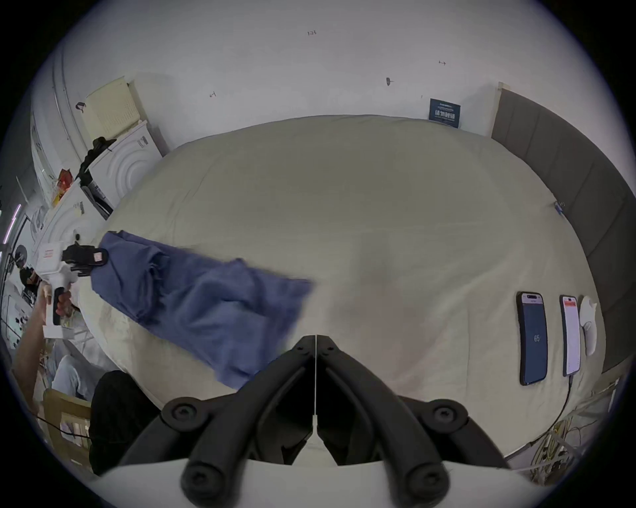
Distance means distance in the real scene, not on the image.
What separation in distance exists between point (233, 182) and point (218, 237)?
200 mm

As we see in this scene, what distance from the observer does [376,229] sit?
11.33 inches

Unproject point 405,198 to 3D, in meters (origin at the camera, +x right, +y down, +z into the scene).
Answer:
(0.165, -0.107, 0.322)

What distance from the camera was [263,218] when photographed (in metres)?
0.333

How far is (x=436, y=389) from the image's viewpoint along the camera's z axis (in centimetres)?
15.1

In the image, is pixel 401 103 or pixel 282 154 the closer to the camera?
pixel 282 154

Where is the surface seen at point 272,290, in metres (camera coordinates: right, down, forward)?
(-0.060, 0.048, 0.240)

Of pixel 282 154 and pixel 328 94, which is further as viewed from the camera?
pixel 328 94

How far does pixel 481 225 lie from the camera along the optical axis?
262mm

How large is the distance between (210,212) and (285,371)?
410 mm

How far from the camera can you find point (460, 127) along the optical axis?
65.6cm

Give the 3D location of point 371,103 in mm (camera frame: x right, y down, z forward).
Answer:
(264, -757, 716)

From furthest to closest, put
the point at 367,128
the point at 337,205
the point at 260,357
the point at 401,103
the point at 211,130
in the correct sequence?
the point at 211,130 > the point at 401,103 > the point at 367,128 > the point at 337,205 > the point at 260,357

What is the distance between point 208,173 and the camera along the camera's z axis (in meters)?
0.518

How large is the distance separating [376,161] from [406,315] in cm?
37.1

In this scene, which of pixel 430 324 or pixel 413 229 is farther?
pixel 413 229

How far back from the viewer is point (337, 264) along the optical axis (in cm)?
26.0

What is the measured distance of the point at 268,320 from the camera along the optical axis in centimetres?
21.6

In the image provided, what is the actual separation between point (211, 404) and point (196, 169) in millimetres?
777

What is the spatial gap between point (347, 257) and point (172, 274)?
304 millimetres

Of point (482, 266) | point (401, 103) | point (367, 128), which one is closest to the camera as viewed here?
point (482, 266)

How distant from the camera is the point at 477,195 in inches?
12.04

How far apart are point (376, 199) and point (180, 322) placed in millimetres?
388
